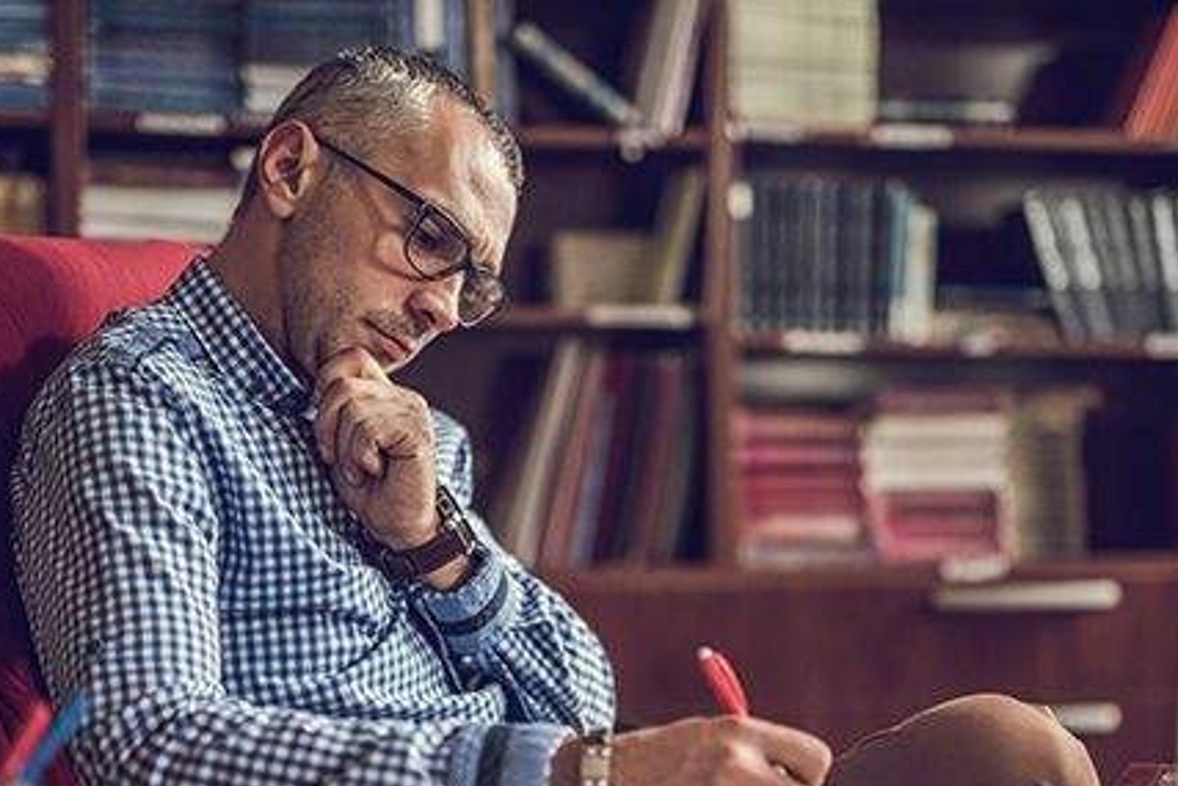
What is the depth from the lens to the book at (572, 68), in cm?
587.5
